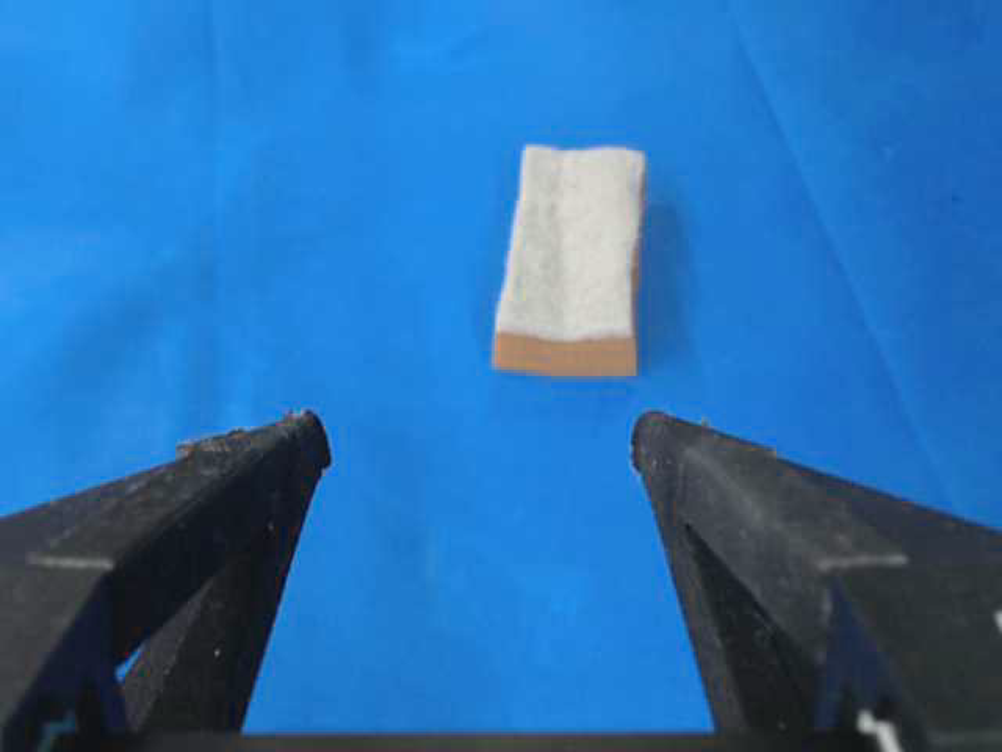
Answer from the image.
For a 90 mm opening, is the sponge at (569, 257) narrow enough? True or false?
True.

